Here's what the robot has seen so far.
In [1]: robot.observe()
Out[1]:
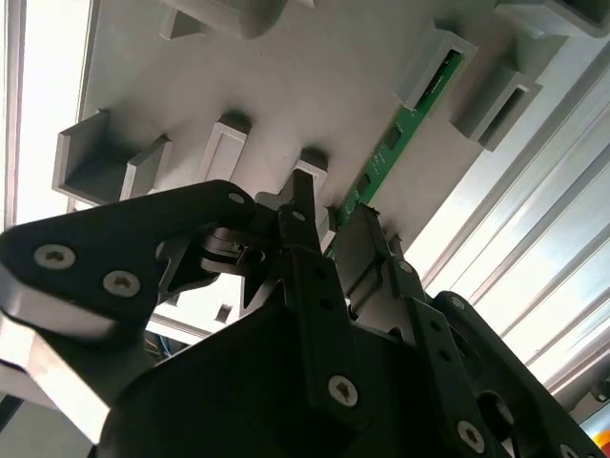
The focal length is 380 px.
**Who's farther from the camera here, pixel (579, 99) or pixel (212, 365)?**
My answer is pixel (579, 99).

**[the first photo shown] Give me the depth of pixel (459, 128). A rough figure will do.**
Depth: 19 centimetres.

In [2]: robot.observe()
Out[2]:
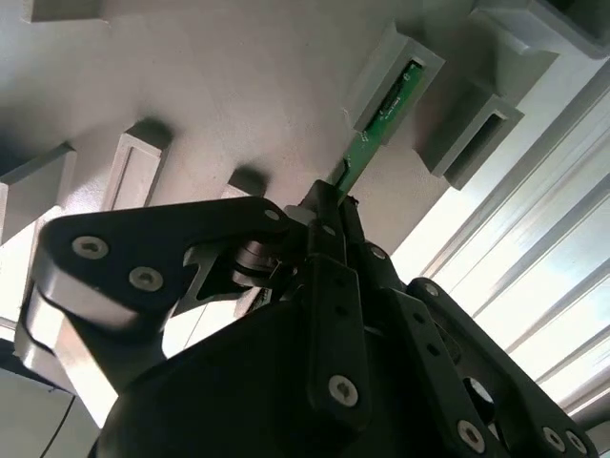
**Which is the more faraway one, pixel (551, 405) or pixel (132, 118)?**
Pixel (132, 118).

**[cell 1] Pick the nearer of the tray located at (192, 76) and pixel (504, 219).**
It looks like the tray located at (192, 76) is nearer.

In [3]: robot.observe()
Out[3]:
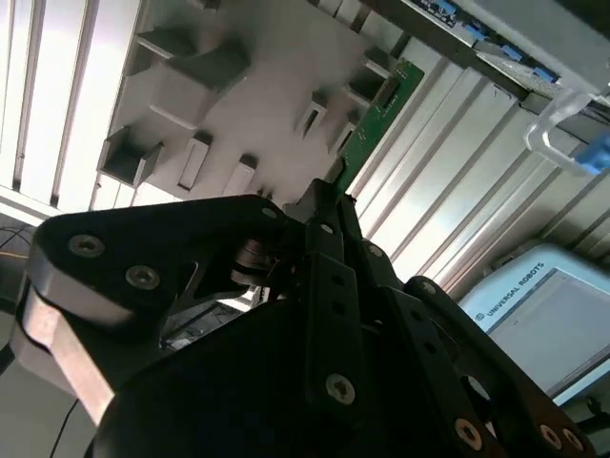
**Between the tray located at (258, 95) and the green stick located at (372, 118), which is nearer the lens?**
It looks like the green stick is nearer.

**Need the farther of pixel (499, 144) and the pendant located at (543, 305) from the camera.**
The pendant located at (543, 305) is the farther one.

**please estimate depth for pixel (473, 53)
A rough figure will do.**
The camera is 30 centimetres from pixel (473, 53).

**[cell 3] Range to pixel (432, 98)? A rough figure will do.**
Approximately 33 centimetres.

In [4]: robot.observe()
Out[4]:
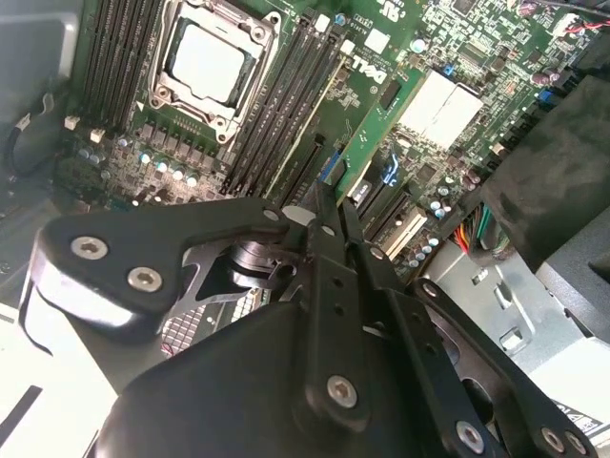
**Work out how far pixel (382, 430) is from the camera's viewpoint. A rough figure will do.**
That's 7 centimetres.

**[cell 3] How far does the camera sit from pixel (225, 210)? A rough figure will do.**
Around 11 centimetres.

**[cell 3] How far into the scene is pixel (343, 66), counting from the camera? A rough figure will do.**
Looks like 32 centimetres.

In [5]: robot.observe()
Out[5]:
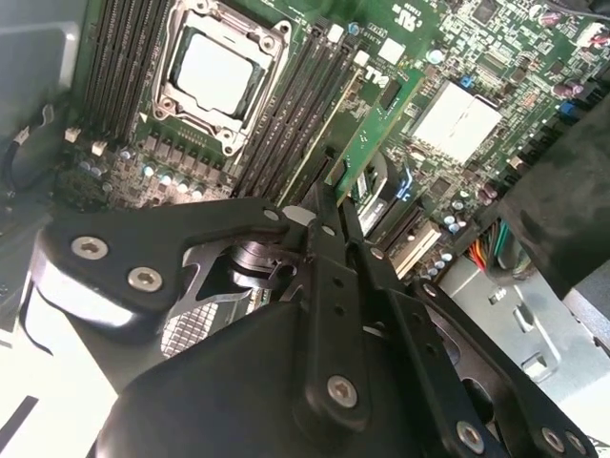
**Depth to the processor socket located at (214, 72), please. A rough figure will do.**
That's 25 centimetres.

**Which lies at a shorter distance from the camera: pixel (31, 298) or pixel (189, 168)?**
Looks like pixel (31, 298).

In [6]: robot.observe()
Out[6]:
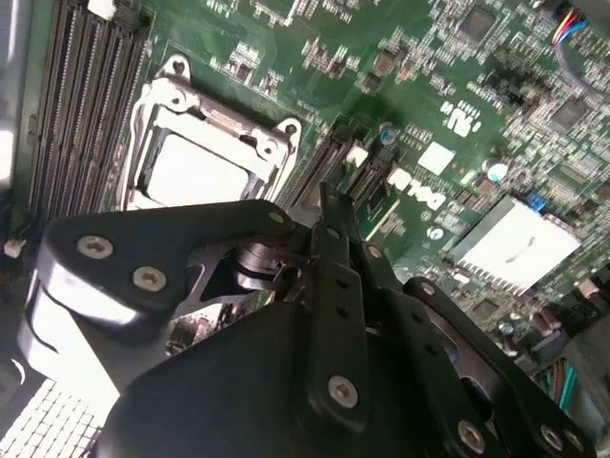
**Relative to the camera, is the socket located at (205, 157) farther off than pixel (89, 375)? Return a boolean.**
true

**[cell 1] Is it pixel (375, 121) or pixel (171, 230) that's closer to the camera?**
Should be pixel (171, 230).

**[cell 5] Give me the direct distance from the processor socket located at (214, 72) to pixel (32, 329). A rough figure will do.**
Close to 21 centimetres.

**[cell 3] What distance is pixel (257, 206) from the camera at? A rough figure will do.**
Pixel (257, 206) sits about 12 centimetres away.

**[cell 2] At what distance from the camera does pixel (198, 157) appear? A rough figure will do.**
It's roughly 17 centimetres from the lens.

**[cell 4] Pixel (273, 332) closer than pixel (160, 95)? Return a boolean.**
true

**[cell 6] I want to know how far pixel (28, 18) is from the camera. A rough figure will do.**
Looks like 16 centimetres.

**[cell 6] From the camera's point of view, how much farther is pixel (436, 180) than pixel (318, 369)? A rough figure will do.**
by 12 centimetres

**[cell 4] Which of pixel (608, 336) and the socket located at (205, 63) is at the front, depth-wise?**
Pretty sure it's pixel (608, 336).

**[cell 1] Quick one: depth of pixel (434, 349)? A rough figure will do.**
9 centimetres.

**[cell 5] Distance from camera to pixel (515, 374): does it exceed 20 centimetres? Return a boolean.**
false

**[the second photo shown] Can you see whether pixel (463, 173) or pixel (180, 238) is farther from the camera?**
Pixel (463, 173).

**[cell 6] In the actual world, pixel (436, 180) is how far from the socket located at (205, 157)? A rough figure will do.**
Just about 11 centimetres.

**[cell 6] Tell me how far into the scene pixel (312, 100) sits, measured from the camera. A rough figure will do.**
Depth: 17 centimetres.

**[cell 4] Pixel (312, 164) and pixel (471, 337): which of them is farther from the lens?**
Pixel (312, 164).

